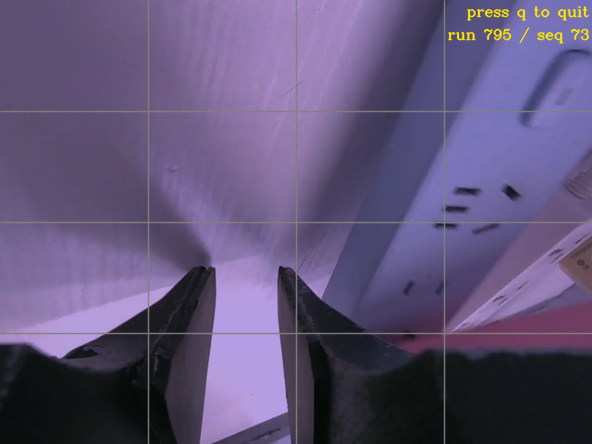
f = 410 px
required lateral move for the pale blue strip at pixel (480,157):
right
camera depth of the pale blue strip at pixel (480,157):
10.3 cm
